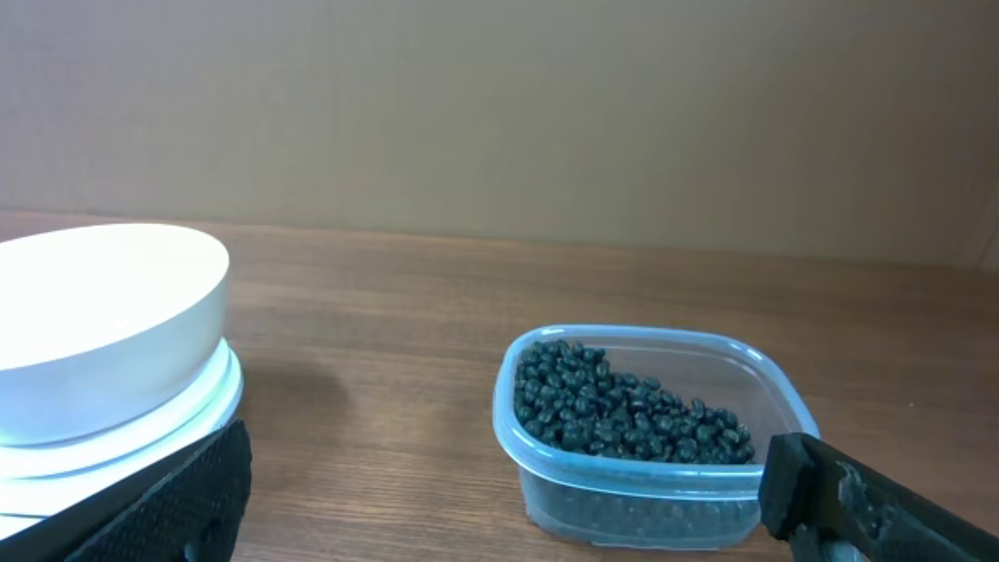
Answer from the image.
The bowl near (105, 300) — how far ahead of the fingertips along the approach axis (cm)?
25 centimetres in the pointing direction.
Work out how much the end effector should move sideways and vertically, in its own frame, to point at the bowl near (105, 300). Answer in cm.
The gripper should go 29 centimetres left and 11 centimetres down.
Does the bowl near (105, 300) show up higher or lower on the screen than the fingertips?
In the picture, the bowl near (105, 300) appears higher than the fingertips.
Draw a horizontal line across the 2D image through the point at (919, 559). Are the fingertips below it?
No.
